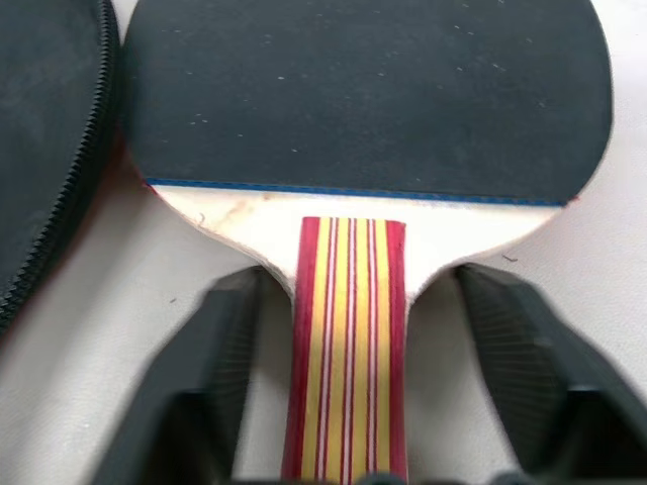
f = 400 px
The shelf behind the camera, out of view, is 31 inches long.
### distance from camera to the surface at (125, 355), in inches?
4.2 inches

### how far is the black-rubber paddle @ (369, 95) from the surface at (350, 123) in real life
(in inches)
0.4 inches

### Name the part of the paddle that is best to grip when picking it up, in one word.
Handle

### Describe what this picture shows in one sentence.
A ping-pong paddle with dark rubber and a striped handle lies on a pale surface between two black gripper fingers, beside a dark zippered case.

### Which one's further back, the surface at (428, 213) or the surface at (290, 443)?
the surface at (428, 213)

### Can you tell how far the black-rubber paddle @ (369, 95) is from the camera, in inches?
4.5 inches

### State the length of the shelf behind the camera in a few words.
31 inches

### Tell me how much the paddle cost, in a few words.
Can't tell from the photo.

